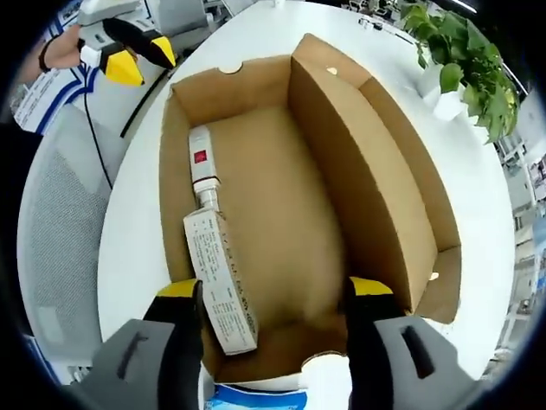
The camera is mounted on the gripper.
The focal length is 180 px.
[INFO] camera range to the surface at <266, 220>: 19.6 centimeters.
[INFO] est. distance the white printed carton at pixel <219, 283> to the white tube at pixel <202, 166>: 12.4 centimeters.
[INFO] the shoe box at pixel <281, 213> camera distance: 19.8 centimeters.
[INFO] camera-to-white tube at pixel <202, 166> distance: 18.5 centimeters.
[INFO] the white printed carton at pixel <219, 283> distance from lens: 12.0 centimeters.
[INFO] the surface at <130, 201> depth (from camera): 20.7 centimeters.
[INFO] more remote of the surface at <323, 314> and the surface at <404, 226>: The surface at <323, 314>.
